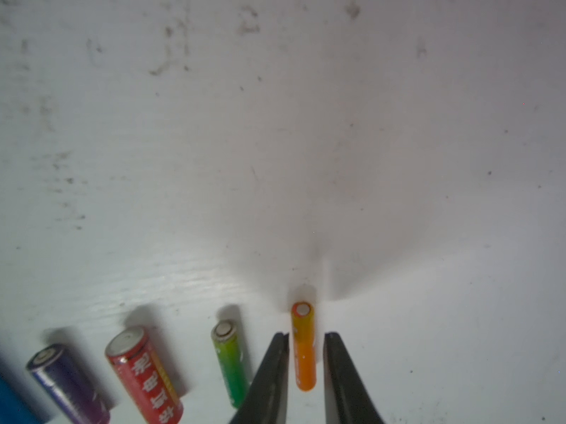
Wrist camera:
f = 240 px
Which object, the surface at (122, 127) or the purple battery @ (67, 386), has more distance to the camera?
purple battery @ (67, 386)
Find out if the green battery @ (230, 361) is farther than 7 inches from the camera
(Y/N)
N
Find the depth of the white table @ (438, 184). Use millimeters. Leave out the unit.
90
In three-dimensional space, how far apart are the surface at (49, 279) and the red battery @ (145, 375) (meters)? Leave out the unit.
0.047
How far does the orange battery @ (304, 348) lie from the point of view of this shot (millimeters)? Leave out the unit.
101
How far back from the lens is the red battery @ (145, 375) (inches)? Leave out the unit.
3.8
